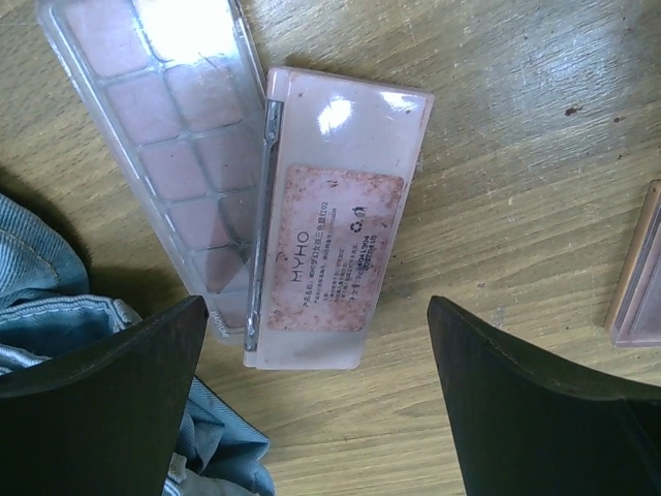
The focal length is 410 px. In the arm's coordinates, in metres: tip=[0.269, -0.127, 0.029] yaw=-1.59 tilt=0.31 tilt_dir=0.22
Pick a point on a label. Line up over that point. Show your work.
Label: at (338, 212)
Going straight down, the gripper lands at: (315, 303)
Gap right in the image ≈ 0.009 m
Gap up in the image ≈ 0.040 m
Image right, in the arm's axes = (cos(yaw), sin(yaw)) = (cos(-1.59), sin(-1.59)) = (-0.019, -1.000)
Image up, in the arm's axes = (-sin(yaw), cos(yaw)) = (1.000, -0.019)
Move = gap right × image right + gap up × image up = 0.009 × (-0.019, -1.000) + 0.040 × (1.000, -0.019) = (0.040, -0.010) m
Goal = tip + move = (0.269, -0.127) + (0.040, -0.010) = (0.309, -0.137) m
Distance to move = √(0.040² + (-0.010)²) = 0.041 m
Lined up before the move (within 0.02 m)? 0.041 ≥ 0.02, so no
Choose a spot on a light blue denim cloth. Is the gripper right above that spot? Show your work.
Light blue denim cloth: at (49, 317)
Going straight down, the gripper lands at: (315, 303)
Gap right in the image ≈ -0.102 m
Gap up in the image ≈ -0.007 m
Image right, in the arm's axes = (cos(yaw), sin(yaw)) = (cos(-1.59), sin(-1.59)) = (-0.019, -1.000)
Image up, in the arm's axes = (-sin(yaw), cos(yaw)) = (1.000, -0.019)
Move = gap right × image right + gap up × image up = -0.102 × (-0.019, -1.000) + (-0.007) × (1.000, -0.019) = (-0.005, 0.102) m
Goal = tip + move = (0.269, -0.127) + (-0.005, 0.102) = (0.264, -0.025) m
Distance to move = √((-0.005)² + 0.102²) = 0.102 m
Lined up (within 0.02 m)? 0.102 ≥ 0.02, so no
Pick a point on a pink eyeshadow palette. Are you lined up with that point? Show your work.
Pink eyeshadow palette: at (166, 76)
Going straight down, the gripper lands at: (315, 303)
Gap right in the image ≈ -0.042 m
Gap up in the image ≈ 0.076 m
Image right, in the arm's axes = (cos(yaw), sin(yaw)) = (cos(-1.59), sin(-1.59)) = (-0.019, -1.000)
Image up, in the arm's axes = (-sin(yaw), cos(yaw)) = (1.000, -0.019)
Move = gap right × image right + gap up × image up = -0.042 × (-0.019, -1.000) + 0.076 × (1.000, -0.019) = (0.077, 0.041) m
Goal = tip + move = (0.269, -0.127) + (0.077, 0.041) = (0.346, -0.086) m
Distance to move = √(0.077² + 0.041²) = 0.087 m
Lined up (within 0.02 m)? 0.087 ≥ 0.02, so no
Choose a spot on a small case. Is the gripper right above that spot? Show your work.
Small case: at (343, 134)
Going straight down, the gripper lands at: (315, 303)
Gap right in the image ≈ 0.010 m
Gap up in the image ≈ 0.063 m
Image right, in the arm's axes = (cos(yaw), sin(yaw)) = (cos(-1.59), sin(-1.59)) = (-0.019, -1.000)
Image up, in the arm's axes = (-sin(yaw), cos(yaw)) = (1.000, -0.019)
Move = gap right × image right + gap up × image up = 0.010 × (-0.019, -1.000) + 0.063 × (1.000, -0.019) = (0.063, -0.011) m
Goal = tip + move = (0.269, -0.127) + (0.063, -0.011) = (0.332, -0.138) m
Distance to move = √(0.063² + (-0.011)²) = 0.064 m
Lined up (within 0.02 m)? 0.064 ≥ 0.02, so no
